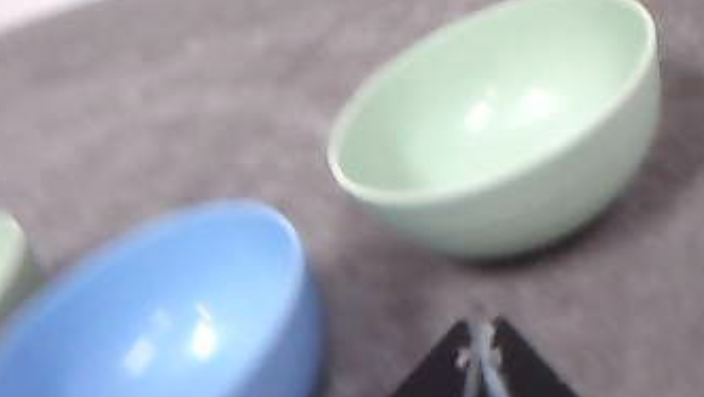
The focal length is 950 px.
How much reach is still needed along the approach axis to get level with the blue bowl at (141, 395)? about 0.205 m
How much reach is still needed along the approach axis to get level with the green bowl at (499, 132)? about 0.292 m
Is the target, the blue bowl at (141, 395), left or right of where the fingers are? left
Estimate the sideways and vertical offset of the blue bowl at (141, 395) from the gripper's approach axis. left by 0.134 m, then down by 0.152 m
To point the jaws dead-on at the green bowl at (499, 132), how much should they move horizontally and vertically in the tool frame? right by 0.009 m, then down by 0.072 m
